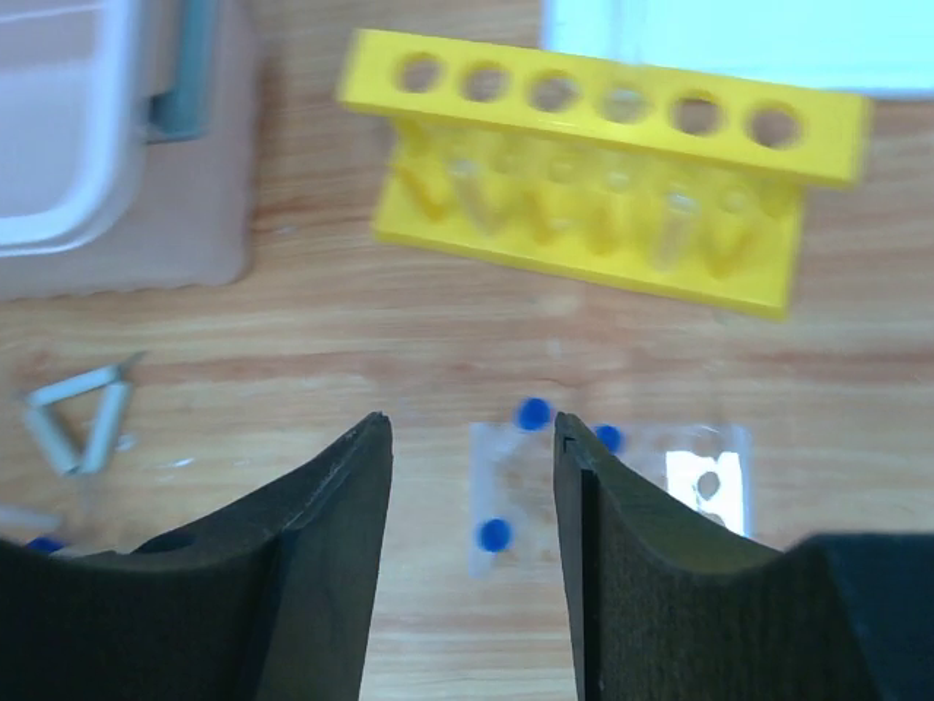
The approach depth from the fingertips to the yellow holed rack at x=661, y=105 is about 17.0cm.
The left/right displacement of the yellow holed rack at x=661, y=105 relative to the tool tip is 7.5cm to the right.
